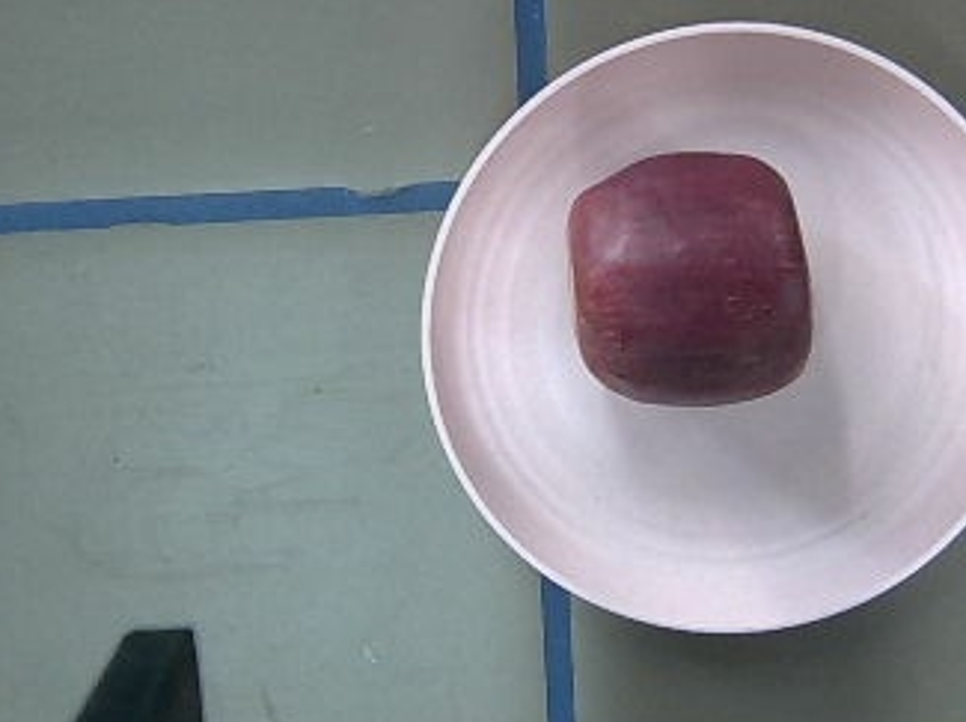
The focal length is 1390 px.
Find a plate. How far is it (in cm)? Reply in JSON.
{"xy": [777, 509], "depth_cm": 47.0}
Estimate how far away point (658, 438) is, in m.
0.47
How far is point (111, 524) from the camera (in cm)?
48.8
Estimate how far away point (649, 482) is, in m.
0.47
